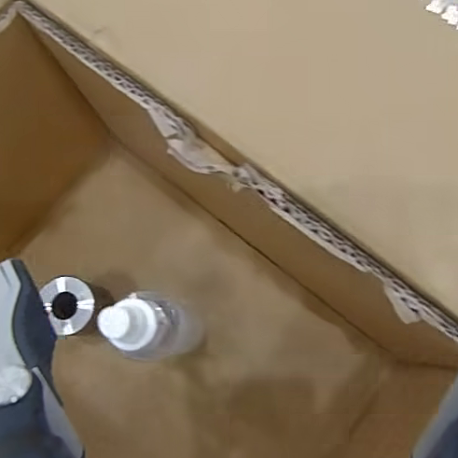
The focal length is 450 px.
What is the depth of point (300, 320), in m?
0.328
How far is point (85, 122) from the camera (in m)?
0.328
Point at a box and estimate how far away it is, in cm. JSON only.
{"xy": [220, 104], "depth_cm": 20.2}
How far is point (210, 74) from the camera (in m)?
0.205
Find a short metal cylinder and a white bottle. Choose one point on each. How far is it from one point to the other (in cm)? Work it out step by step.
Short metal cylinder: at (76, 302), depth ≈ 29.9 cm
White bottle: at (145, 326), depth ≈ 21.6 cm
Difference across the image ≈ 7.1 cm
Depth difference = 29.9 − 21.6 = 8.3 cm
Distance = √(difference across the image² + depth difference²) = √(7.1² + 8.3²) = 10.9 cm
